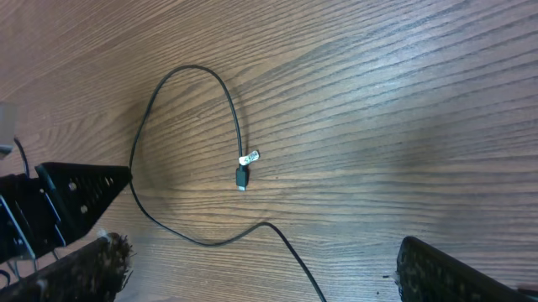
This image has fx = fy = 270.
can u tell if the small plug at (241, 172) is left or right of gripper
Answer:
left
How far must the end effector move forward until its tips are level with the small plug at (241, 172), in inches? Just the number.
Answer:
7.6
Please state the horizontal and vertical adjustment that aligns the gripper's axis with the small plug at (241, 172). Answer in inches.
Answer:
left 1.1, down 3.0
